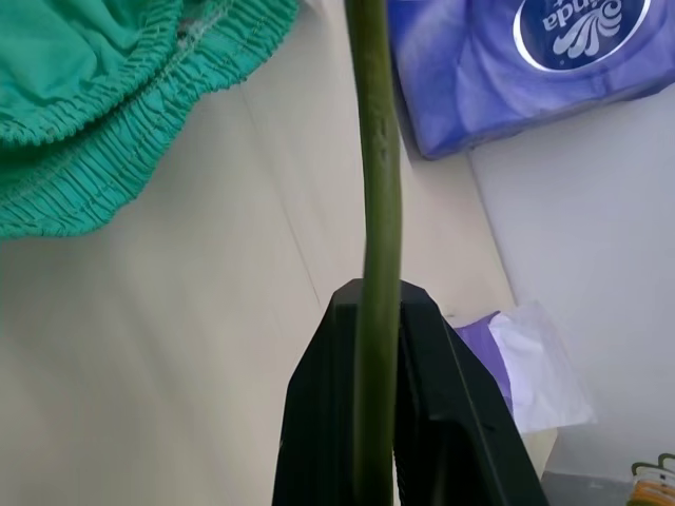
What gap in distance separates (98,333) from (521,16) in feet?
1.51

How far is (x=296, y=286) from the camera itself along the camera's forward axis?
0.953 feet

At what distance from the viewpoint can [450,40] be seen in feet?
1.39

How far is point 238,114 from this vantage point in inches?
10.89

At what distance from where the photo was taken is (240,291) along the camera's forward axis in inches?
9.87

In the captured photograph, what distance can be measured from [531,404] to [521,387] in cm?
1.7

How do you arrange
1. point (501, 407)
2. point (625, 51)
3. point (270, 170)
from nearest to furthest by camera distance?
point (501, 407) < point (270, 170) < point (625, 51)

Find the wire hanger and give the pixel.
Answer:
[378, 200]

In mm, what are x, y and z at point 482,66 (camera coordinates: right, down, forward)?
(151, -189, 421)

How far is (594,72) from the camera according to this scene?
40.6cm

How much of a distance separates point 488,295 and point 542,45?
0.31 metres

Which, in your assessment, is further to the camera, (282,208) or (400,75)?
(400,75)

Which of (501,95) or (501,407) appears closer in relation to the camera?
(501,407)

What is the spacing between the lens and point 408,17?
430 mm

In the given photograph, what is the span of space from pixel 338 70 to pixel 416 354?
376 millimetres

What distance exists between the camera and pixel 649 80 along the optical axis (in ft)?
1.32

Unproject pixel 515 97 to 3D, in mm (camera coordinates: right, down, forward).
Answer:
(183, -157, 419)

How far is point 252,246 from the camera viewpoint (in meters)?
0.26
